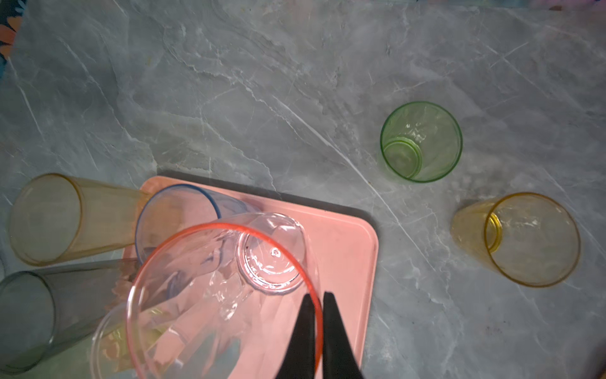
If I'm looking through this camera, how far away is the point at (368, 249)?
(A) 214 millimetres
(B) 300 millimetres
(B) 300 millimetres
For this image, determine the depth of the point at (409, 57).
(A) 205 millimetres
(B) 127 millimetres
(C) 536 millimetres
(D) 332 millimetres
(D) 332 millimetres
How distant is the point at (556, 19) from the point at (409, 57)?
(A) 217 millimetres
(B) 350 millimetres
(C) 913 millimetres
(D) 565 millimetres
(A) 217 millimetres
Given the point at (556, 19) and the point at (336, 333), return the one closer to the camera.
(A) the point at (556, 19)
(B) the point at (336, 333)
(B) the point at (336, 333)
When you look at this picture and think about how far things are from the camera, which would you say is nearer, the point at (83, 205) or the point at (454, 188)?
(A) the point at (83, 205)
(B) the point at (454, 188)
(A) the point at (83, 205)
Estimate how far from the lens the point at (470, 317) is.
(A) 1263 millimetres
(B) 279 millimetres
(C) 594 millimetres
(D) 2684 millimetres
(B) 279 millimetres
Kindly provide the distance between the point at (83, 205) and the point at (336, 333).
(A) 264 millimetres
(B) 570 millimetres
(A) 264 millimetres
